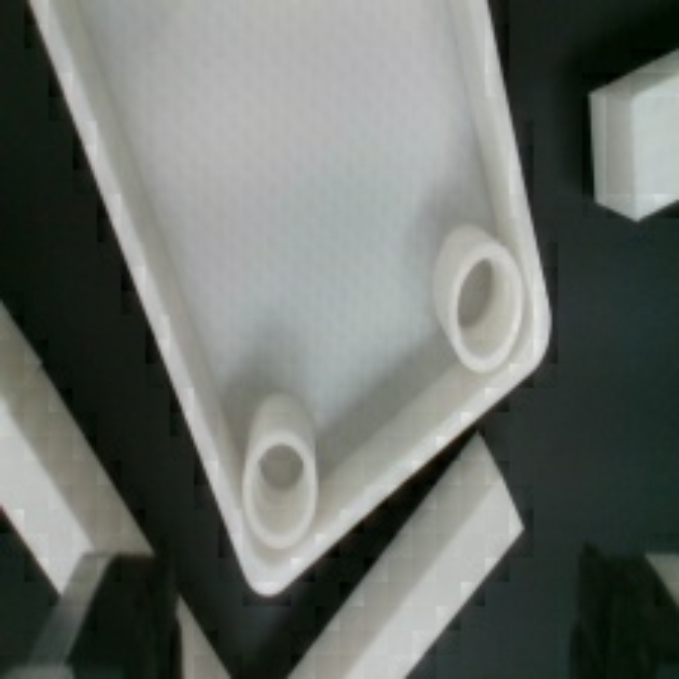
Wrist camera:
<question>What depth does the camera see the point at x=195, y=107 at in cm?</question>
<answer>20.6cm</answer>
<question>How long would a straight line from the point at x=159, y=259 to the point at x=159, y=153 be in cm?</question>
<answer>2.6cm</answer>
<question>Camera-to-point at x=159, y=259 range in cm?</question>
<answer>20.4cm</answer>
<question>Would the point at x=159, y=153 be farther from the viewpoint than the point at x=225, y=622? Reply YES or NO.</question>
<answer>NO</answer>
<question>Quick one: depth of the point at x=225, y=195 in cm?</question>
<answer>21.4cm</answer>
<question>How far is it from the point at x=392, y=292 over to the point at x=195, y=107 in cm?</question>
<answer>10.0cm</answer>
<question>What's the camera depth reading for the point at x=231, y=404 in cm?</question>
<answer>23.0cm</answer>
